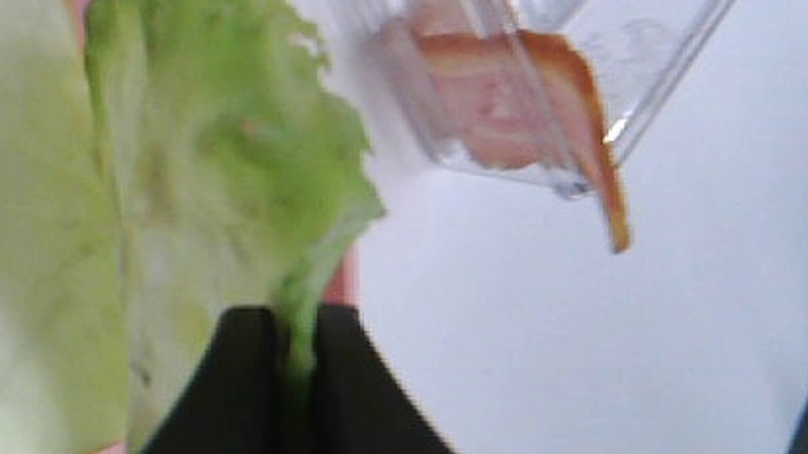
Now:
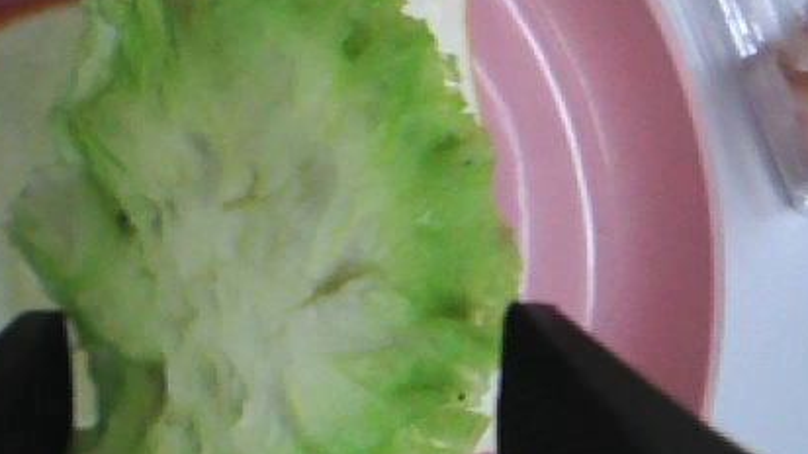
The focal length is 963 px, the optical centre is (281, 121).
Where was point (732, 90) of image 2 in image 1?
[372, 58]
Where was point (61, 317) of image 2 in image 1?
on the gripper
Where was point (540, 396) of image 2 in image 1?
on the gripper
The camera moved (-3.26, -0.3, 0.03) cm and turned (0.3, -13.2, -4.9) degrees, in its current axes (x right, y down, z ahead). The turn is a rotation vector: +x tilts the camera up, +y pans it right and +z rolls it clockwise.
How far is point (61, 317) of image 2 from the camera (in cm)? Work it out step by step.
Match in image 1: it moves with the camera, so can't triangulate
Estimated depth ≈ 11.6 cm
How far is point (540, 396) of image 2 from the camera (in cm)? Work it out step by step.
Match in image 1: it moves with the camera, so can't triangulate
Estimated depth ≈ 10.6 cm
